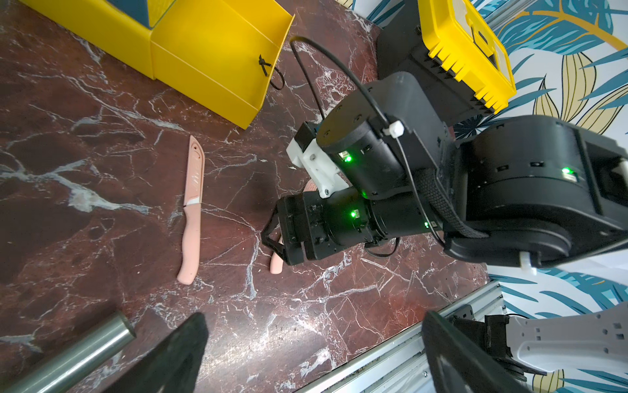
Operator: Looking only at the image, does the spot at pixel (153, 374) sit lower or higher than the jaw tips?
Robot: lower
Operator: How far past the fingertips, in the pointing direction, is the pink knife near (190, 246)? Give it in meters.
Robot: 0.142 meters
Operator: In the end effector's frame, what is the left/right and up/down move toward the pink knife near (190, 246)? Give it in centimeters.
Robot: 14.3 centimeters to the left and 7.7 centimeters down
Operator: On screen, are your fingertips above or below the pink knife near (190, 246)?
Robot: below
